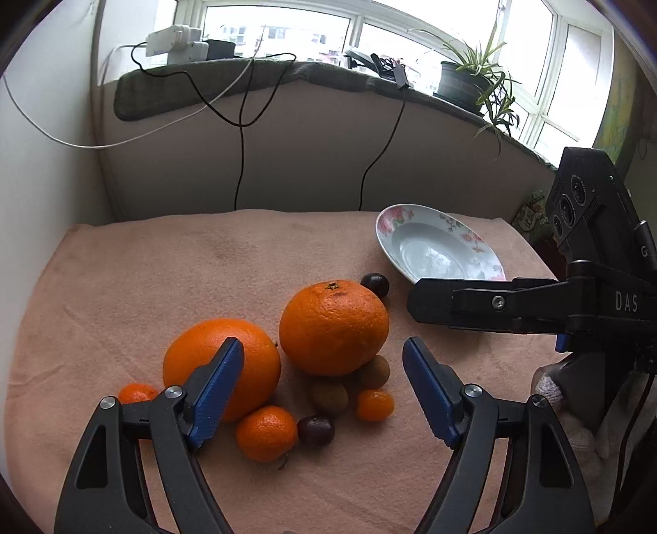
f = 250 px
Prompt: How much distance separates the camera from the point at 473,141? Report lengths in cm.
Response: 46.2 centimeters

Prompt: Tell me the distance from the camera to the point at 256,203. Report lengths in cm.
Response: 43.6 centimeters

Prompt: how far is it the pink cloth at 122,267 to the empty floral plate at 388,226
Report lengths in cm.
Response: 30.6 centimeters

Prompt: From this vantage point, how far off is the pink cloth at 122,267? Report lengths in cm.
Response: 20.4 centimeters

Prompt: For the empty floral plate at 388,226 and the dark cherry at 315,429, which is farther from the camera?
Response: the empty floral plate

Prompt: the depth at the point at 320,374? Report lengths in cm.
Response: 15.3 centimeters

